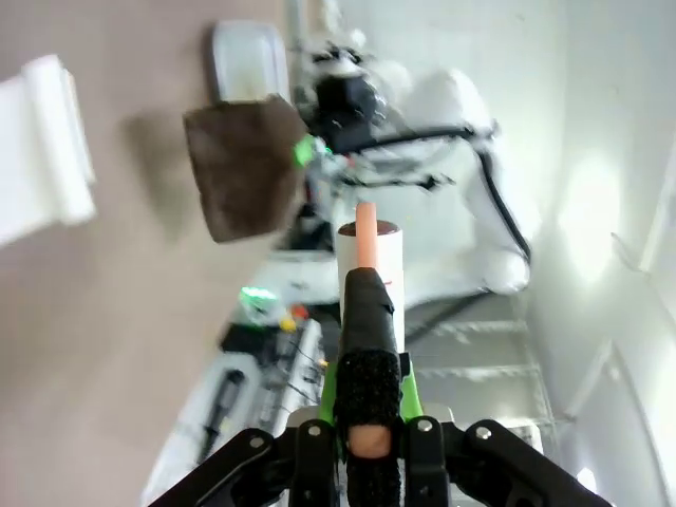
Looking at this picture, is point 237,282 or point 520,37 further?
point 520,37

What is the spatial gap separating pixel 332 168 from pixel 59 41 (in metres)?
1.969

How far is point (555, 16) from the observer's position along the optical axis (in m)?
2.838

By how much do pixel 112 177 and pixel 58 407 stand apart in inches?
9.07

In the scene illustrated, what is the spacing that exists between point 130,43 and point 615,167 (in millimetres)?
3168

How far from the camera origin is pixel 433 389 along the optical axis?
12.135 feet

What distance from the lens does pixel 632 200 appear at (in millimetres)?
2179

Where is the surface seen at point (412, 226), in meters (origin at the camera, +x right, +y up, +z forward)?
(0.824, 0.368, 4.198)

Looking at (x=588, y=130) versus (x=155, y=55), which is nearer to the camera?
(x=155, y=55)

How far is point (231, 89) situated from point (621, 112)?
2933 millimetres

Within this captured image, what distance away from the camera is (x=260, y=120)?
1.198 ft

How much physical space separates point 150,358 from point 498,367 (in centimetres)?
401.0

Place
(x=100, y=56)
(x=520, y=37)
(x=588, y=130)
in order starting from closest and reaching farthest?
(x=100, y=56)
(x=588, y=130)
(x=520, y=37)

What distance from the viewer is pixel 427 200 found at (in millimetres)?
4015

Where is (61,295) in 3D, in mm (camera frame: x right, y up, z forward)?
(-244, -31, 278)

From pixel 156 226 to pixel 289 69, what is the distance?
0.584m

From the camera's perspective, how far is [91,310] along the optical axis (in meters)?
0.317

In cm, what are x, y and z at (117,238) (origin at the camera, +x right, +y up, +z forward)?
(-22.9, 2.2, 35.5)

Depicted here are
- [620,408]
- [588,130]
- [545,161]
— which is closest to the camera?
[620,408]

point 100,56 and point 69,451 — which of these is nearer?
point 69,451

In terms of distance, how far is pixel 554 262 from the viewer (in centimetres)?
356.6

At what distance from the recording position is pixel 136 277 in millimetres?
389

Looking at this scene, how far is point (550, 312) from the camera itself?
3597mm
